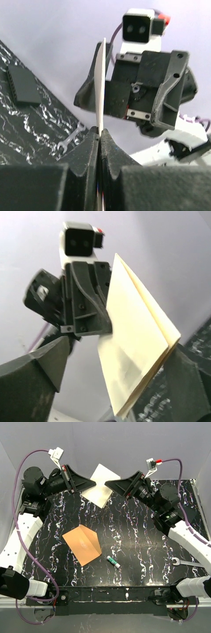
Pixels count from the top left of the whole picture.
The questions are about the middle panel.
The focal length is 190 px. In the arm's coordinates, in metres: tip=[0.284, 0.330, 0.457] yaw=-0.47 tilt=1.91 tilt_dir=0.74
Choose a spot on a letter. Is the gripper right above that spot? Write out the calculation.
Letter: at (135, 343)
Where the gripper would land: (125, 350)
Offset right in the picture ≈ 0.014 m
Offset up in the picture ≈ -0.010 m, after correcting for the viewing angle (in raw pixels, the point is above the landing spot)
Picture right, in the arm's axes = (cos(yaw), sin(yaw)) = (cos(-0.47), sin(-0.47)) = (0.892, -0.453)
Picture up, in the arm's axes = (-sin(yaw), cos(yaw)) = (0.453, 0.892)
Move = offset right × picture right + offset up × picture up = 0.014 × (0.892, -0.453) + (-0.010) × (0.453, 0.892) = (0.008, -0.015) m
New position = tip + move = (0.284, 0.330) + (0.008, -0.015) = (0.292, 0.315) m
Distance to move = √(0.008² + (-0.015)²) = 0.017 m
Lined up (within 0.02 m)? 0.017 < 0.02, so yes
